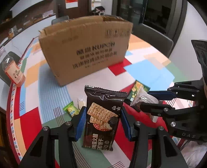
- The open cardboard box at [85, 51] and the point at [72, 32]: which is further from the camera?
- the open cardboard box at [85, 51]
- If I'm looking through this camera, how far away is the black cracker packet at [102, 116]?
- ~108 mm
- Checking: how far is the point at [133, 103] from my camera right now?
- ~132 mm
